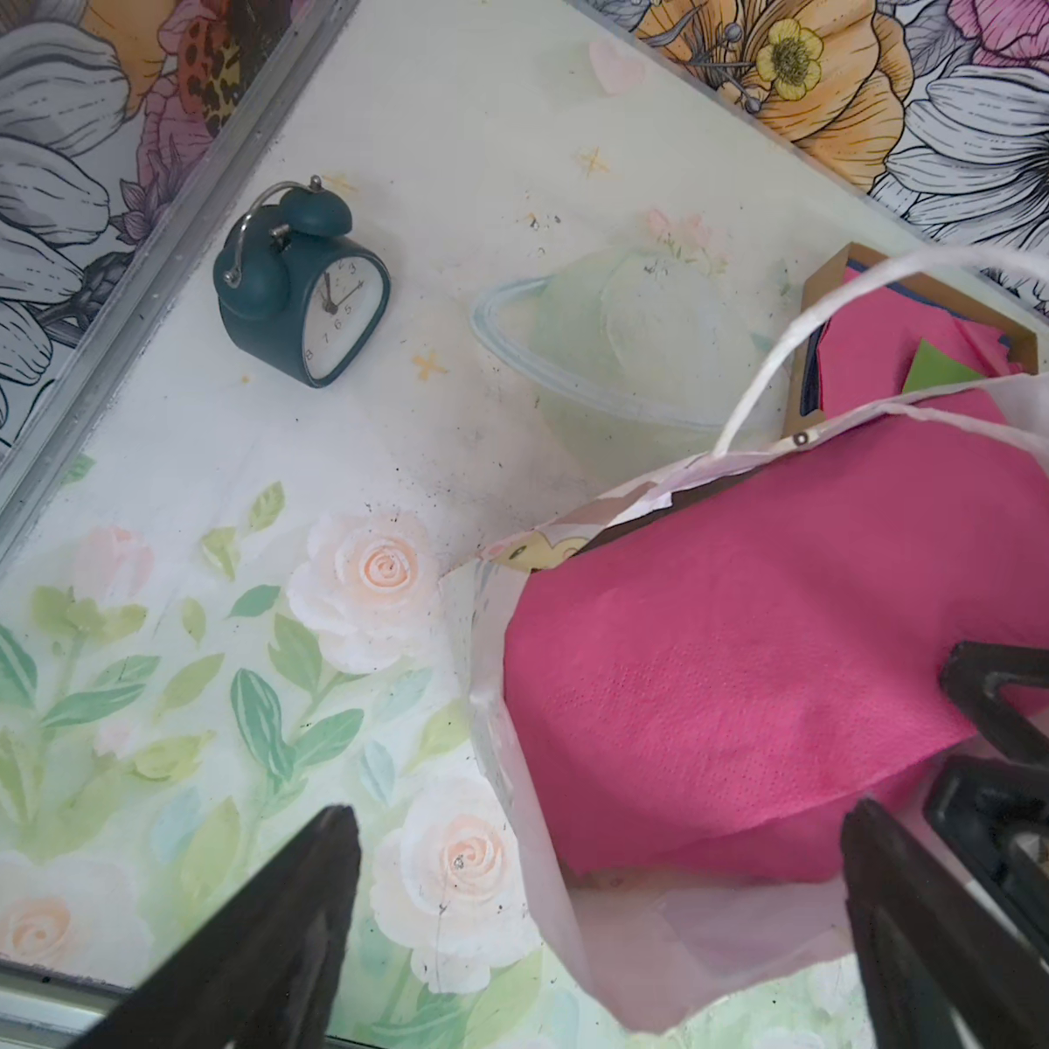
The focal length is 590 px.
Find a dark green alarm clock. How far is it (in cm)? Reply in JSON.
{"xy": [302, 298], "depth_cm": 30.9}
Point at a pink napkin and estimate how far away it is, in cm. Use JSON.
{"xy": [784, 654], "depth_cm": 19.8}
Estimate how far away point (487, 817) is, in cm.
36.6
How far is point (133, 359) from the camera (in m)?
0.348
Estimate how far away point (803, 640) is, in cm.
19.8
